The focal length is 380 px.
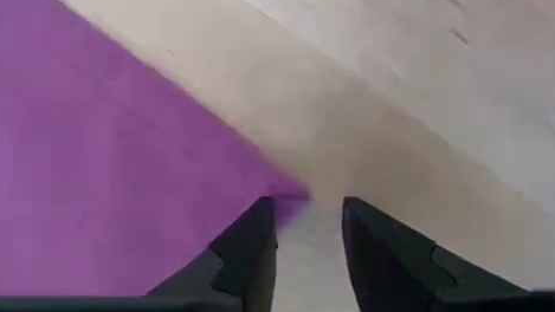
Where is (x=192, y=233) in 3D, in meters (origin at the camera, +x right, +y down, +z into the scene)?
(-0.028, 0.025, 0.125)

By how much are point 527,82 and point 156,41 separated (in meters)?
0.106

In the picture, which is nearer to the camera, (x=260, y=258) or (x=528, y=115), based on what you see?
(x=260, y=258)

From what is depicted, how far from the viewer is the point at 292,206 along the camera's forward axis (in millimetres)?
116

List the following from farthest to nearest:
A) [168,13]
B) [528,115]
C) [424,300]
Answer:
[168,13] > [528,115] > [424,300]

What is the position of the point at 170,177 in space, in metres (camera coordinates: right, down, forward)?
(-0.034, 0.007, 0.125)

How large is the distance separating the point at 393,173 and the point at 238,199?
47 mm

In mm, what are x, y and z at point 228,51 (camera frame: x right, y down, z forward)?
(-15, -32, 116)

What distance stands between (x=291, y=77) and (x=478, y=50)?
50 millimetres

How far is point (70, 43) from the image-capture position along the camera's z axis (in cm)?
12.7

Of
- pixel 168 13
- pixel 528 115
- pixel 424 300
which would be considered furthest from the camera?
pixel 168 13

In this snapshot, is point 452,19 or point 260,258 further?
point 452,19

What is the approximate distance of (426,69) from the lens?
102 millimetres

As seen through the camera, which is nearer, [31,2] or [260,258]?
[260,258]

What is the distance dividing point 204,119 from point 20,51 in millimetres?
72

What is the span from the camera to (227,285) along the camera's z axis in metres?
0.059

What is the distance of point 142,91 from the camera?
12.3 centimetres

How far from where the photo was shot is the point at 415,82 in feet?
0.339

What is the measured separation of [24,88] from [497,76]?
0.150m

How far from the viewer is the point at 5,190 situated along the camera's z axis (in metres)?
0.139

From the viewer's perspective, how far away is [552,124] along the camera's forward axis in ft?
0.316

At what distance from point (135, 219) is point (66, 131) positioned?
0.127 ft

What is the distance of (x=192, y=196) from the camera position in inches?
4.86
